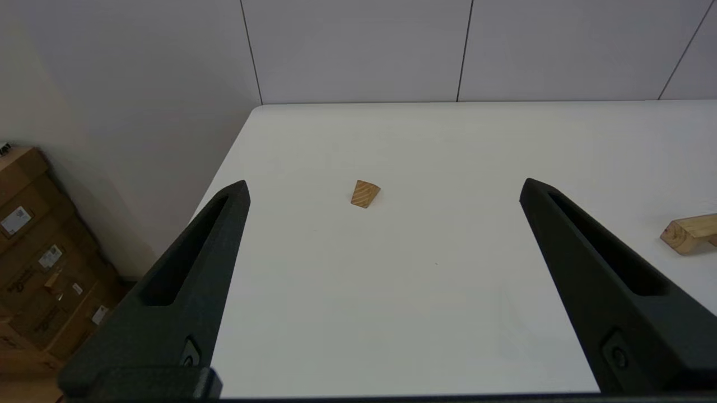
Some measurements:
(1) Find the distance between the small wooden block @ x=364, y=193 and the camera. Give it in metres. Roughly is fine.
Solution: The depth is 0.49 metres.
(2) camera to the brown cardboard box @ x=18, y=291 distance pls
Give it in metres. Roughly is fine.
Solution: Close to 0.87 metres.
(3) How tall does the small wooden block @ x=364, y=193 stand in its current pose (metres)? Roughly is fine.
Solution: It's 0.02 metres tall.
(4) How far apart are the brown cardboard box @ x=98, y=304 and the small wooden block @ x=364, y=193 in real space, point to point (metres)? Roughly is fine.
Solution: Close to 1.11 metres.
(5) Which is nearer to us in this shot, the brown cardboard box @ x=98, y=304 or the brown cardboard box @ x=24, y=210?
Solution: That's the brown cardboard box @ x=24, y=210.
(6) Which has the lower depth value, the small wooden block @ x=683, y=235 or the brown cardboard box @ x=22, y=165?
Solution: The small wooden block is in front.
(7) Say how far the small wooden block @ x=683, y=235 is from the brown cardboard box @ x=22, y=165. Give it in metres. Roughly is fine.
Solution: It's about 1.27 metres.
